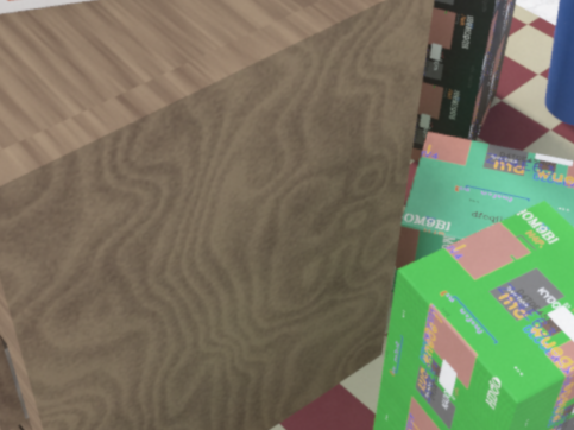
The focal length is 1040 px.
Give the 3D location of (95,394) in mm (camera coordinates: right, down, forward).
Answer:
(-83, 78, 447)

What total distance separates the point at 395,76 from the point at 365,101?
0.057 feet

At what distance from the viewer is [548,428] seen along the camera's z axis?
397mm

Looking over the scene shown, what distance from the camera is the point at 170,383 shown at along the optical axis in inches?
18.96

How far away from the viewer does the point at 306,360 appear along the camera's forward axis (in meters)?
0.557

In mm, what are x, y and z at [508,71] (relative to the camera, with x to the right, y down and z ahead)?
(168, -109, 802)

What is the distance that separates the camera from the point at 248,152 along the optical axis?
0.416 m

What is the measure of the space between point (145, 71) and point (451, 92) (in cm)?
33.7

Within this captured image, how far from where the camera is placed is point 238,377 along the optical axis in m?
0.520

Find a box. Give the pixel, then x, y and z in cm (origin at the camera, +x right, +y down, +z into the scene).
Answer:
(506,377), at (7.8, 5.7, 37.0)

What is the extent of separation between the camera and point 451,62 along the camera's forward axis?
0.663 meters

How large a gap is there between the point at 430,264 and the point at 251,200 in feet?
0.266

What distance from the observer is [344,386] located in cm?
60.1

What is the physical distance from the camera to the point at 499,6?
2.117 feet
